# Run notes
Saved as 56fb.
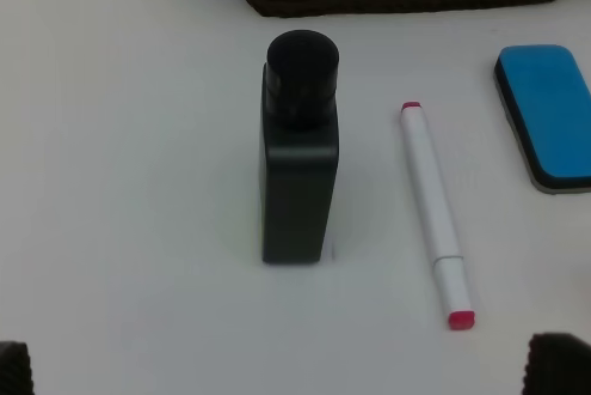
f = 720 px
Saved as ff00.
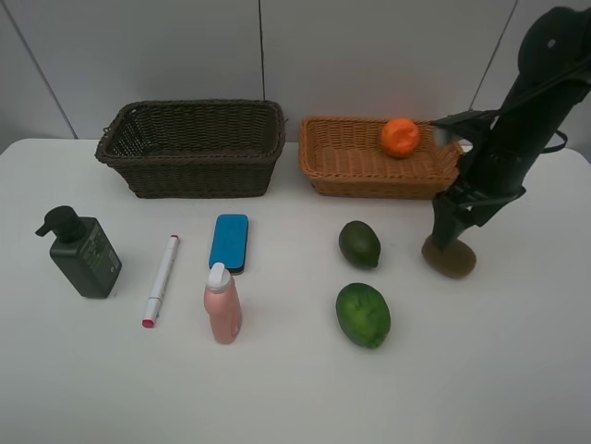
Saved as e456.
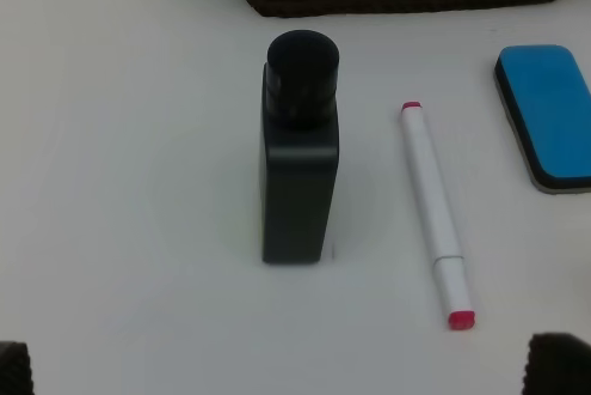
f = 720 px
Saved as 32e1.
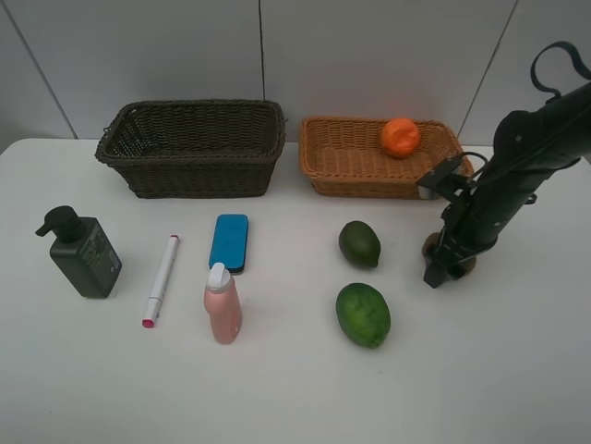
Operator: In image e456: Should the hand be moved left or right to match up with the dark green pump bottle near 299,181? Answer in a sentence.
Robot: The dark green pump bottle near 299,181 lies to the gripper's right.
